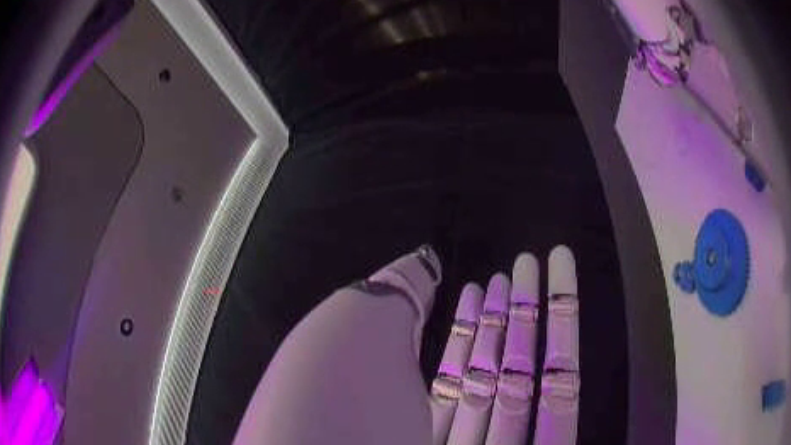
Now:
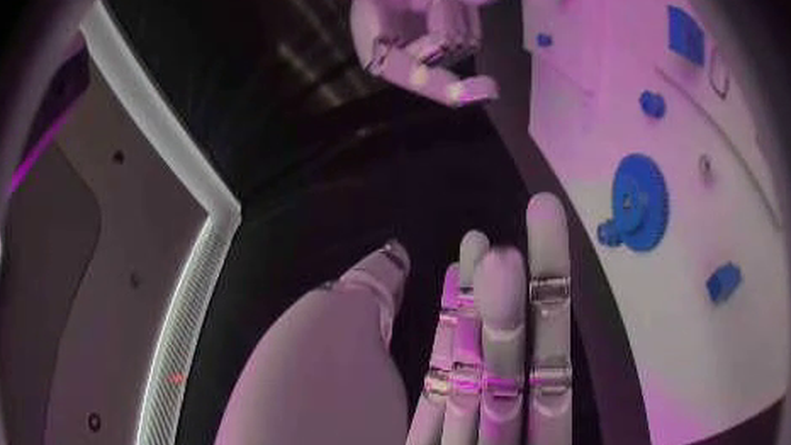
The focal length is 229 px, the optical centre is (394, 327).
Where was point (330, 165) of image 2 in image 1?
[387, 103]
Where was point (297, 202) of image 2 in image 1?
[349, 137]
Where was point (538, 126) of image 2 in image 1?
[627, 126]
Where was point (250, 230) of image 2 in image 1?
[297, 158]
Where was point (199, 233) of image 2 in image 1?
[245, 153]
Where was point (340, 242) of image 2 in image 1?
[391, 185]
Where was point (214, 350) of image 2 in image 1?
[251, 273]
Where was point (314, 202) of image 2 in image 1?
[367, 139]
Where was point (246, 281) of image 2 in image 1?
[290, 208]
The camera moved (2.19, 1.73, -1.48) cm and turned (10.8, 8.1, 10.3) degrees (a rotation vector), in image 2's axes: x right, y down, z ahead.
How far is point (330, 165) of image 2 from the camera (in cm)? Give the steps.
In image 1: (387, 103)
Lens distortion: too large to triangulate
Estimated depth ≈ 110.0 cm
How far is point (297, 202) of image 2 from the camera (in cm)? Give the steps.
In image 1: (349, 137)
Lens distortion: too large to triangulate
Estimated depth ≈ 108.7 cm
